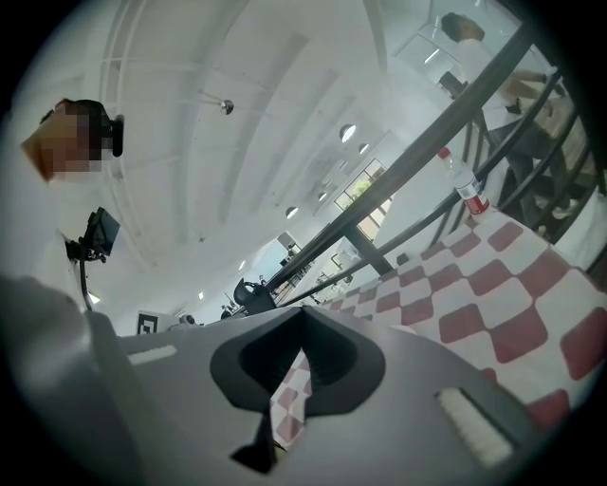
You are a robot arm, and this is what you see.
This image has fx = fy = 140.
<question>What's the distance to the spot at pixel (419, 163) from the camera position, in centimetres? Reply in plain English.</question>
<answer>Relative to the camera, the spot at pixel (419, 163) sits at a depth of 38.0 centimetres.</answer>
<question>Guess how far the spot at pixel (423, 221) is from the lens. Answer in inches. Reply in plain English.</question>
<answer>Measured from the camera, the spot at pixel (423, 221) is 17.9 inches away.</answer>
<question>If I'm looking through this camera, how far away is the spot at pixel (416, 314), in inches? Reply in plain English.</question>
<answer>Along the camera's viewing axis, the spot at pixel (416, 314) is 10.7 inches out.</answer>
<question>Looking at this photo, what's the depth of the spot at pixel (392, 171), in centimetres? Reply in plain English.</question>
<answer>Seen from the camera, the spot at pixel (392, 171) lies at a depth of 43.6 centimetres.</answer>
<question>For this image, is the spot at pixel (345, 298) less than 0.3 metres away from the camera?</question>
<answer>no</answer>
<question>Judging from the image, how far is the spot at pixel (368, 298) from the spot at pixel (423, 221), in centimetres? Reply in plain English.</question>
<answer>The spot at pixel (368, 298) and the spot at pixel (423, 221) are 36.1 centimetres apart.</answer>
